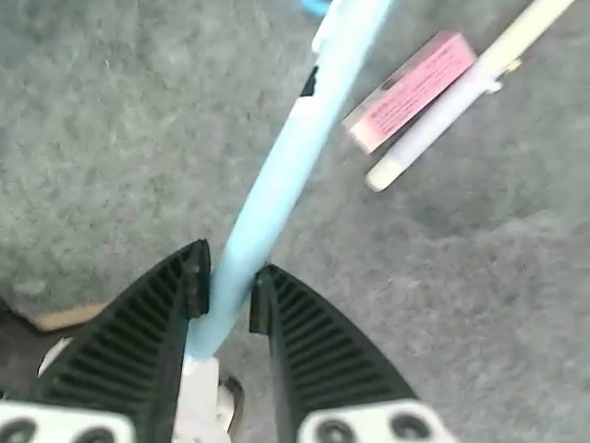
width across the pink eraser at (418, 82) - 2 cm
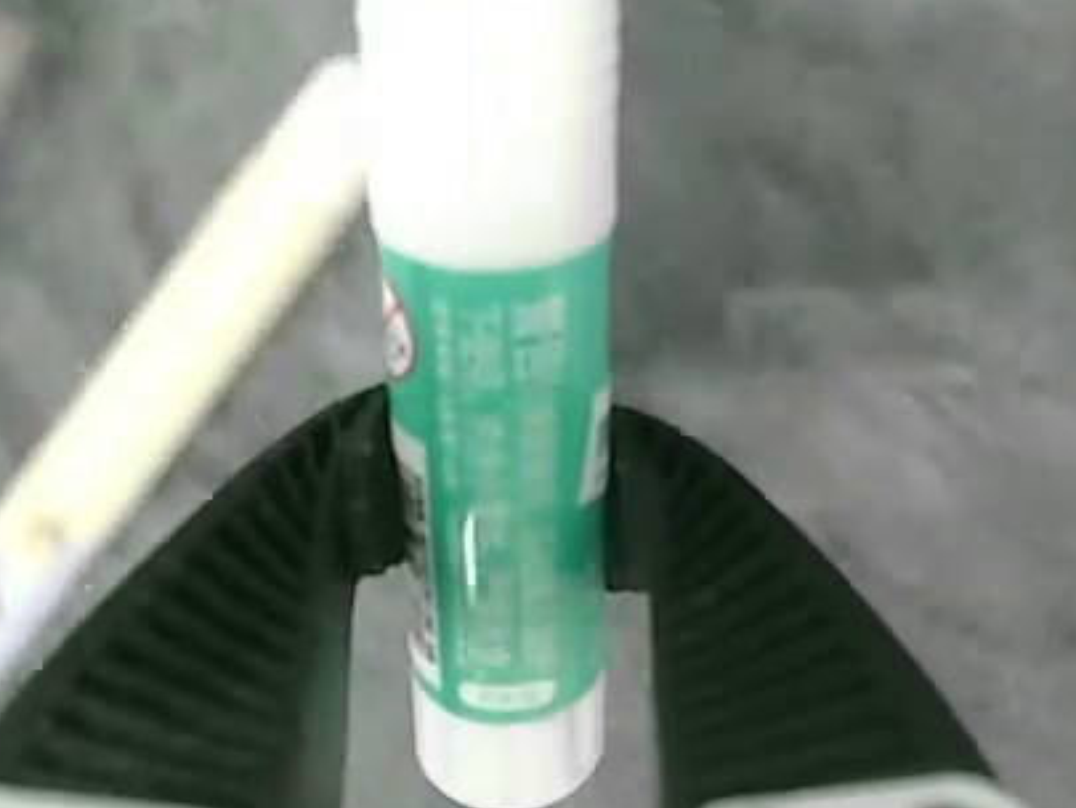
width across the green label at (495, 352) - 2 cm
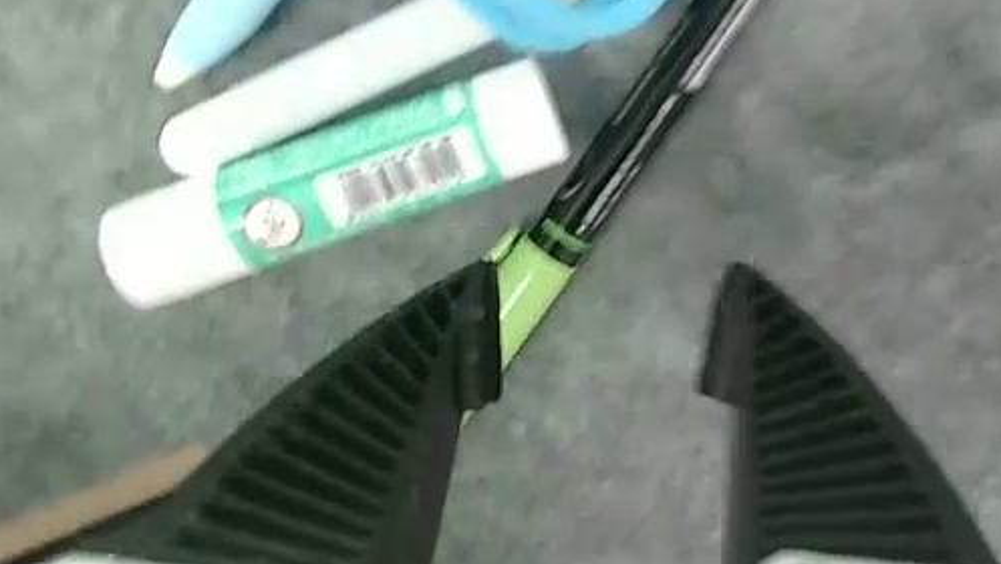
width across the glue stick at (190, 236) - 2 cm
